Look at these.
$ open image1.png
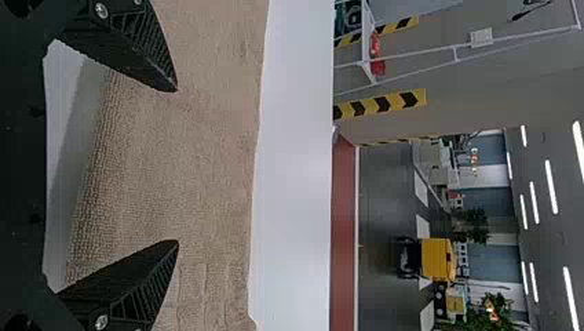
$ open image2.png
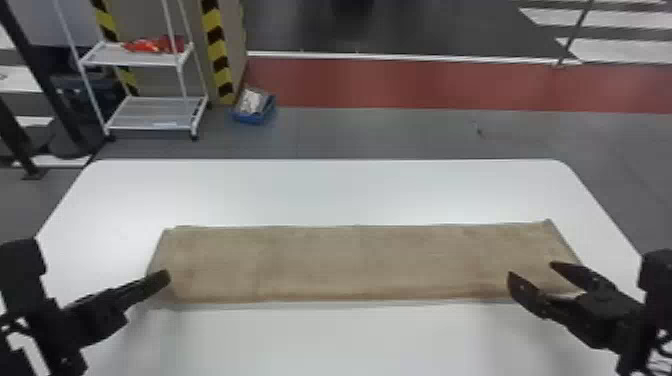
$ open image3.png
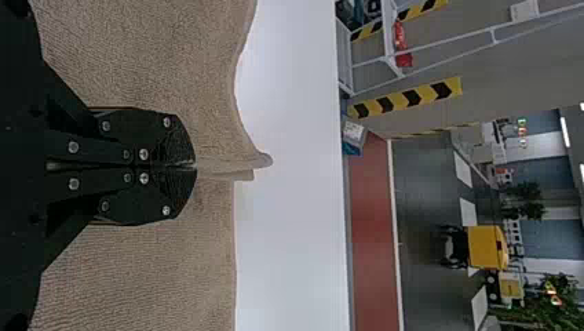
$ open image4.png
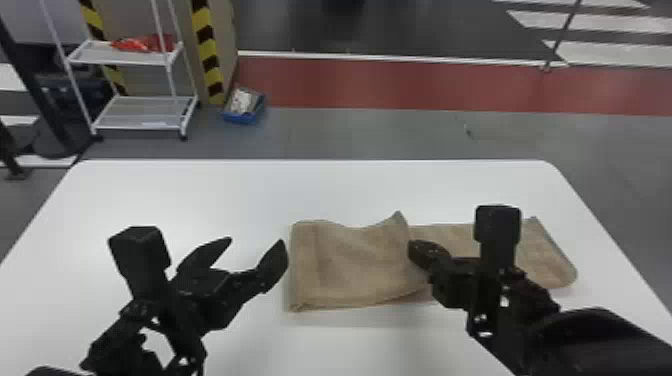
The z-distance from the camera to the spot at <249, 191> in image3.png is 31 centimetres.
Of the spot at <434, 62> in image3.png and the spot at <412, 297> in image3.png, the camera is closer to the spot at <434, 62> in image3.png.
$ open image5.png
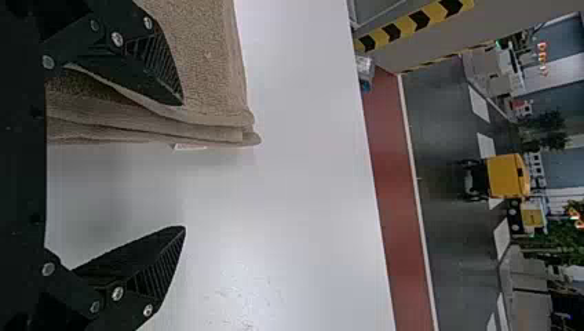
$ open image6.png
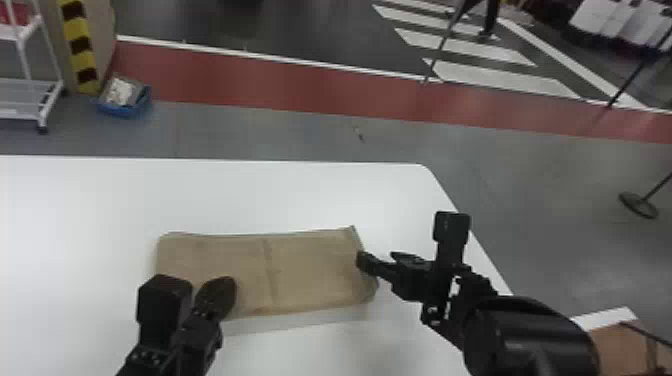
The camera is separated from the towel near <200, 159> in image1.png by 26 centimetres.
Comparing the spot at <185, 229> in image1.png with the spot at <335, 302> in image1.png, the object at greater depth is the spot at <335, 302> in image1.png.
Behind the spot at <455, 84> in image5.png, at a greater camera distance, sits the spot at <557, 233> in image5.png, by 190 centimetres.
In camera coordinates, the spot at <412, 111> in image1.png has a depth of 224 centimetres.
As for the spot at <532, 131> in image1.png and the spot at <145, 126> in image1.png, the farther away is the spot at <532, 131> in image1.png.
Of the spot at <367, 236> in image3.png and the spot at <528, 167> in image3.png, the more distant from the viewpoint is the spot at <528, 167> in image3.png.
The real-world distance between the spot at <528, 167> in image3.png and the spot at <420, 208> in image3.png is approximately 1206 centimetres.
